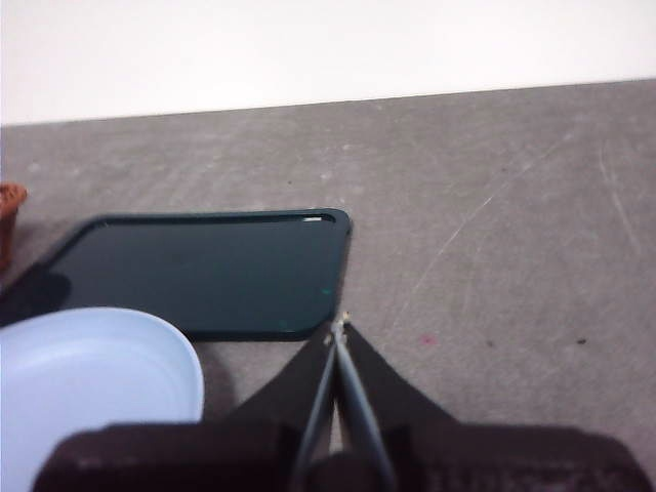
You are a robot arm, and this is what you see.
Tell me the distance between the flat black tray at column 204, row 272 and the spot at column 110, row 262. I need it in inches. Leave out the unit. 3.6
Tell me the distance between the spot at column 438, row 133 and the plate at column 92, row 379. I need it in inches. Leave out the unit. 18.1
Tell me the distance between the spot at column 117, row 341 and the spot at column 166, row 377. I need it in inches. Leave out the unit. 2.0
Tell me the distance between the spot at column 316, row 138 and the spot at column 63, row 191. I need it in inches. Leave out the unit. 12.2
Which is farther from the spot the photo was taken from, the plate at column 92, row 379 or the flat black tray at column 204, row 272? flat black tray
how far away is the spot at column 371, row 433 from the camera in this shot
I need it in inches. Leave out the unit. 3.2
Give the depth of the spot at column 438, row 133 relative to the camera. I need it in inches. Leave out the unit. 22.8
